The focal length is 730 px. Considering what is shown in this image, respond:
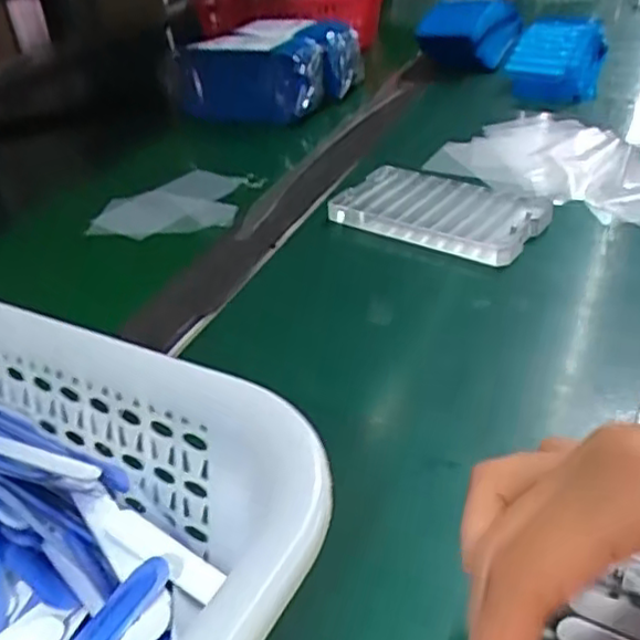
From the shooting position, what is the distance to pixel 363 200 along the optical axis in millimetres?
462

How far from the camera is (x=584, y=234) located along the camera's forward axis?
16.96 inches

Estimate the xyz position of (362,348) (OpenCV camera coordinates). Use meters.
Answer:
(0.023, 0.016, 0.405)

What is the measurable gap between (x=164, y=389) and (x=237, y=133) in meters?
0.459

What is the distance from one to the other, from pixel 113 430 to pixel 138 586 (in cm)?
5.1

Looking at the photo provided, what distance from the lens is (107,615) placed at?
20.1cm

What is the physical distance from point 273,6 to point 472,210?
531 millimetres

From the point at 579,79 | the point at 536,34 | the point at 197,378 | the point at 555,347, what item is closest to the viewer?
the point at 197,378

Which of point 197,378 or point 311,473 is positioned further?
point 197,378

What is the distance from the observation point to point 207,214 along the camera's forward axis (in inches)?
19.15

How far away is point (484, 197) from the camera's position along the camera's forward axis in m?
0.456

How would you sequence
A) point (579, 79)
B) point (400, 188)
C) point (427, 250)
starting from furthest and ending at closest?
point (579, 79) > point (400, 188) > point (427, 250)

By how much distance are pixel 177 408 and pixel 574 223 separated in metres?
0.309

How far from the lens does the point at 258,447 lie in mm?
201

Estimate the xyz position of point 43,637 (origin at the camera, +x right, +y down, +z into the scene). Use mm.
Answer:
(-78, 90, 204)

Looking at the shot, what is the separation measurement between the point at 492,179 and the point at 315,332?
0.174 m

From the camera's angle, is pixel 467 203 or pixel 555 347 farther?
pixel 467 203

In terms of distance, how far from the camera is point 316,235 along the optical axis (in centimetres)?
45.8

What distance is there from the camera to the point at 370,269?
426 millimetres

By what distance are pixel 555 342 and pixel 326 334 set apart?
4.91 inches

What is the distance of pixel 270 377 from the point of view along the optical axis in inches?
16.79

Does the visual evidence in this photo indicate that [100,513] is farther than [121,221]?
No

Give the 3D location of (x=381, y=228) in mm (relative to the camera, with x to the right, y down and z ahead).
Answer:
(38, -56, 452)
